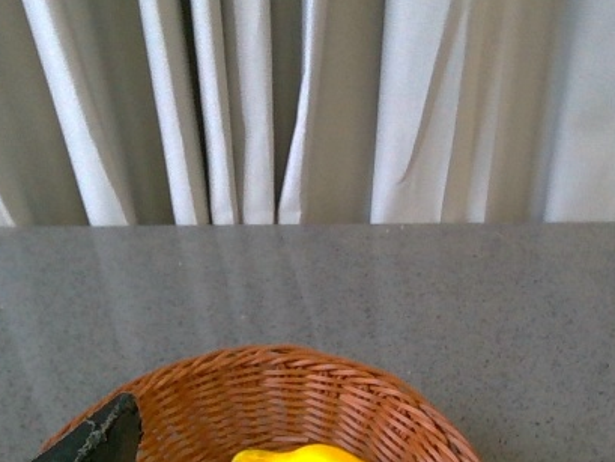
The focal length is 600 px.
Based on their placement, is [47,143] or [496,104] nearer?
[496,104]

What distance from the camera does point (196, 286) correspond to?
561mm

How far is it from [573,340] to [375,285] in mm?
177

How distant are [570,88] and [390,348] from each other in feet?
1.01

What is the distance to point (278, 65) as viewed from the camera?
1.928 feet

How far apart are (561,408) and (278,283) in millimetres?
268

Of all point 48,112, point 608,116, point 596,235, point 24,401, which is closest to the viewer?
point 24,401

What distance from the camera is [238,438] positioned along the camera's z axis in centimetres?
36.5

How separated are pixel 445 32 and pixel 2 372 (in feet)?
1.49

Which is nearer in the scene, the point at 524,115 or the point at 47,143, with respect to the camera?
the point at 524,115

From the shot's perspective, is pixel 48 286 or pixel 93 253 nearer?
pixel 48 286

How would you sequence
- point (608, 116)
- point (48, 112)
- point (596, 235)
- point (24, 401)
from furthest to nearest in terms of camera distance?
point (48, 112) → point (596, 235) → point (608, 116) → point (24, 401)

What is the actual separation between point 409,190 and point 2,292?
0.41 metres

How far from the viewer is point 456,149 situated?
23.20 inches

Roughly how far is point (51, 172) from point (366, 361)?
44.1 centimetres

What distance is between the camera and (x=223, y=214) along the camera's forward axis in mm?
662

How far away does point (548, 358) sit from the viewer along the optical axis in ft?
1.47

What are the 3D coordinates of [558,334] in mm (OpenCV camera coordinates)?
(205, 85, 473)

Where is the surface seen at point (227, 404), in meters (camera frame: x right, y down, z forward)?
(-0.049, 0.107, 0.365)

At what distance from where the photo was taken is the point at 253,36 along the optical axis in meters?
0.56

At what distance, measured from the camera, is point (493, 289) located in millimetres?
534

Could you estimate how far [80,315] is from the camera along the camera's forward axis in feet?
1.74

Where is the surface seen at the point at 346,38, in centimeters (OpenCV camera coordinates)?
(3.7, -17.6, 56.5)
